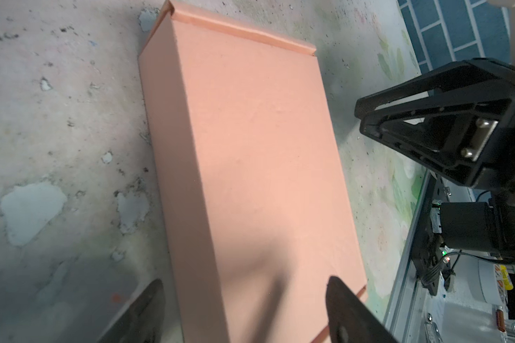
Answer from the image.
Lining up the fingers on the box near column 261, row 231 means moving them 0.8 cm right and 1.3 cm up.
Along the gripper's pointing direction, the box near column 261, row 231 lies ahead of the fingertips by 1.6 cm.
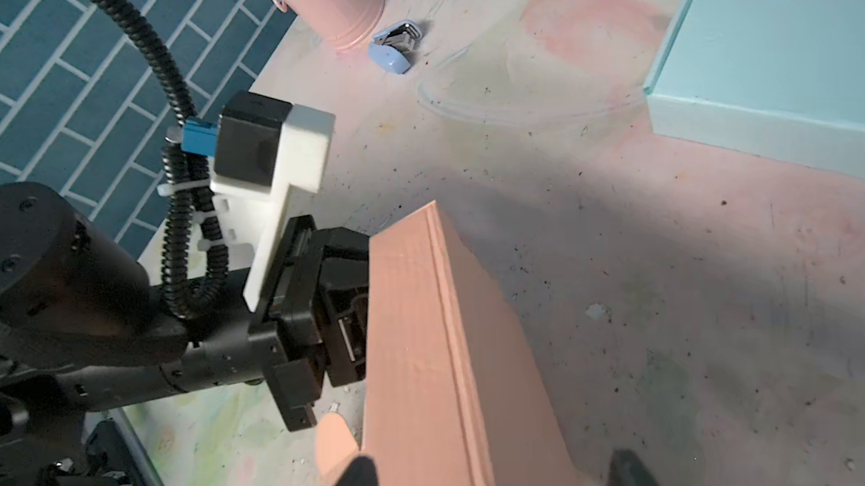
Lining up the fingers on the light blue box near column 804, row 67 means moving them 19.1 cm right and 2.6 cm up.
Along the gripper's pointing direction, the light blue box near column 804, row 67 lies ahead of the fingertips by 22.5 cm.
